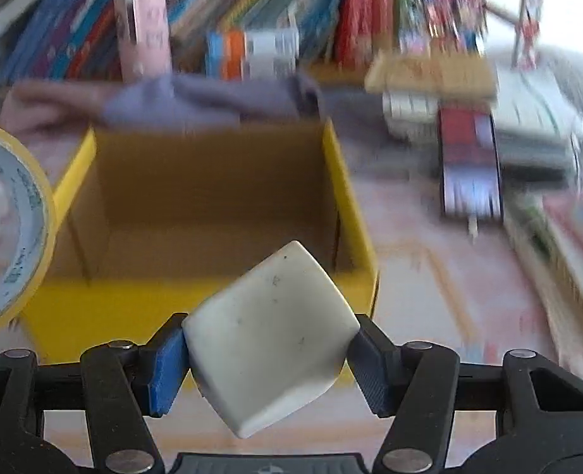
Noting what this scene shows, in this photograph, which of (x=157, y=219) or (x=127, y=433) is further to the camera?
(x=157, y=219)

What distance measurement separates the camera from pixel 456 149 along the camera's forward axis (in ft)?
1.761

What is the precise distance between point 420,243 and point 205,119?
35.6cm

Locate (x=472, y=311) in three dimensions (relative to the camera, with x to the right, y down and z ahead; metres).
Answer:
(0.168, 0.070, 0.416)

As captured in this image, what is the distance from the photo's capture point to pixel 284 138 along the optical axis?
1.468ft

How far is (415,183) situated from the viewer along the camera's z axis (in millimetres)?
576

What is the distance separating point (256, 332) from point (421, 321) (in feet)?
1.019

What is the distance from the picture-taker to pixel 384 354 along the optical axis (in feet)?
0.337

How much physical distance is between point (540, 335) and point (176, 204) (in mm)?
386

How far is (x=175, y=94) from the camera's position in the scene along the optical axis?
64.9 centimetres

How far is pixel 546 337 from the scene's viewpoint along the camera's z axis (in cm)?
38.8

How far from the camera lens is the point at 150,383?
0.095 metres

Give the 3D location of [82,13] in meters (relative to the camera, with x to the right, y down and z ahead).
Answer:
(-0.354, -0.379, 0.687)

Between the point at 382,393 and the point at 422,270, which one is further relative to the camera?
the point at 422,270

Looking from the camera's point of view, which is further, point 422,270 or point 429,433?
point 422,270

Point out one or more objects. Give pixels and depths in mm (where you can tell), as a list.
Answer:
- box [125,314]: 282 mm
- tape [33,218]
- eraser [271,338]: 126 mm

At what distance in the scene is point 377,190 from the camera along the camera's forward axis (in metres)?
0.567

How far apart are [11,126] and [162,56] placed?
0.263 m
